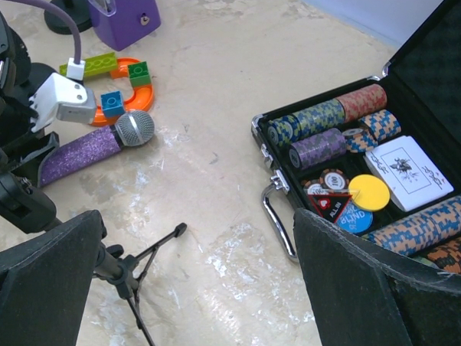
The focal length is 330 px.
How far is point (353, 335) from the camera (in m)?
0.10
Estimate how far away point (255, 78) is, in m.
0.55
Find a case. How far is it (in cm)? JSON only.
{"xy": [449, 79], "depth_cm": 42.4}
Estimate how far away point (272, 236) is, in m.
0.43
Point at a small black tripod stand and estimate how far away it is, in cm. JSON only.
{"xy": [115, 268], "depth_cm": 30.4}
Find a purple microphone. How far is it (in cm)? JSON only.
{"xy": [131, 133], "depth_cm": 46.4}
